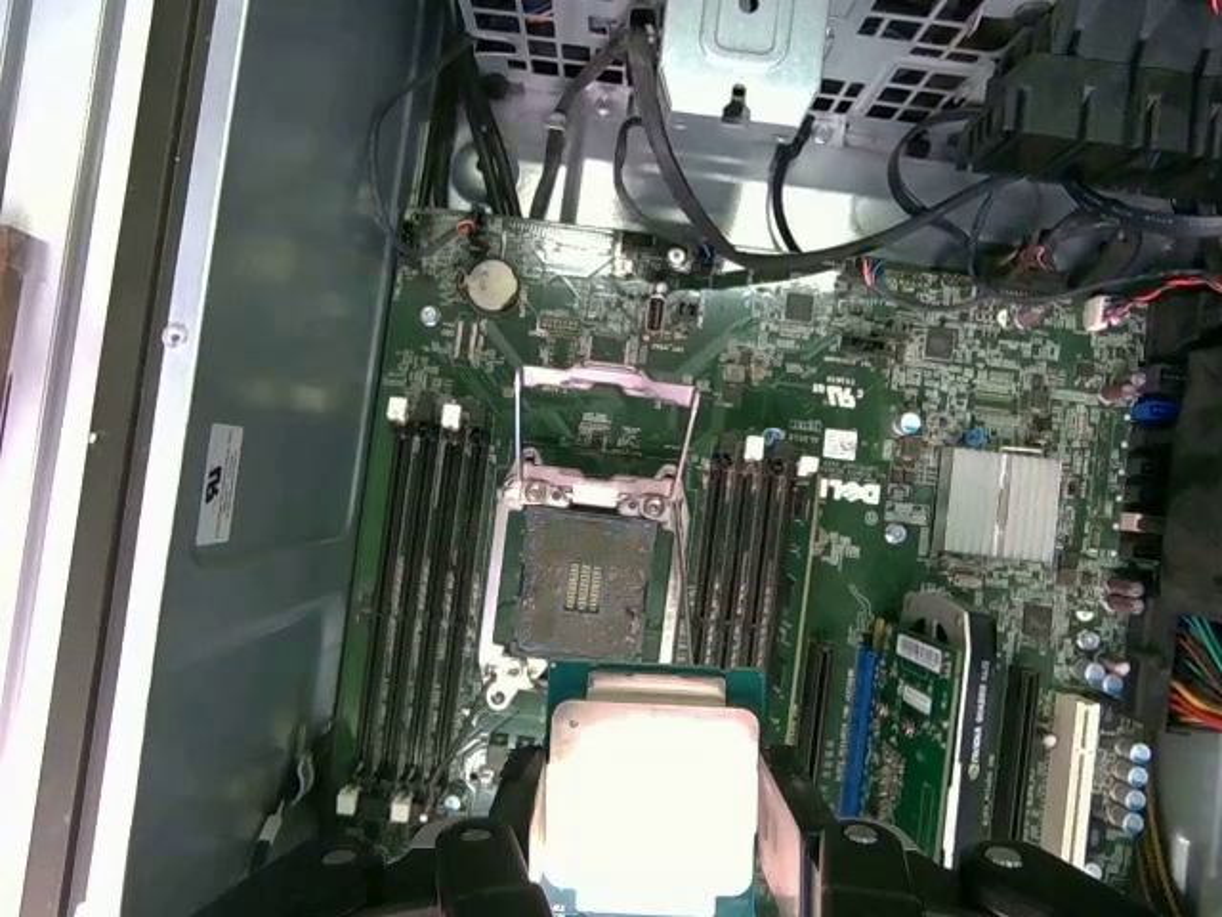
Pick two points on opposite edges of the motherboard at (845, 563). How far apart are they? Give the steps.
Physical size ≈ 30.6 cm
Edge pixels: (362, 518), (1140, 591)
Size in pixels = √((1140 - 362)² + (591 - 518)²) = 781 px
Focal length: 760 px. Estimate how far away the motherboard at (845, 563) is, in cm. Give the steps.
Depth = focal length × physical size / size in pixels = 760 × 30.6 / 781 = 29.8 cm
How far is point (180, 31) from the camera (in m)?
0.15
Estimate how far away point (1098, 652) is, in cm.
30.2
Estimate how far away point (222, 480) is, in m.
0.19
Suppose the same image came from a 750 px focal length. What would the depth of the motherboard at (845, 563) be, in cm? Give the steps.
Depth = focal length × physical size / size in pixels = 750 × 30.6 / 781 = 29.4 cm
